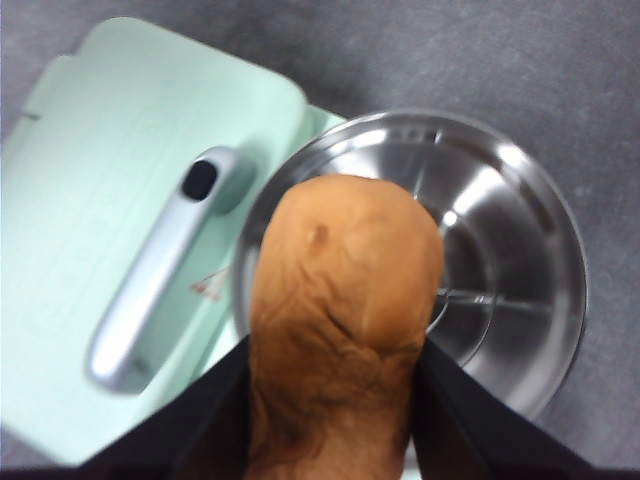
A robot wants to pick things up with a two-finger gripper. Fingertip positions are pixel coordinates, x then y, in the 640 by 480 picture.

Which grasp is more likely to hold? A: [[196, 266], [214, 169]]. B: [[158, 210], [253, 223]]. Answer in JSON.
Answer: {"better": "B", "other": "too_narrow"}

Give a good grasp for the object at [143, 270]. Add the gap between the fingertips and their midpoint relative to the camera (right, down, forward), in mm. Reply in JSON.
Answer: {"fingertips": [[138, 224], [236, 280]], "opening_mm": 67, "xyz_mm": [-78, 7, 249]}

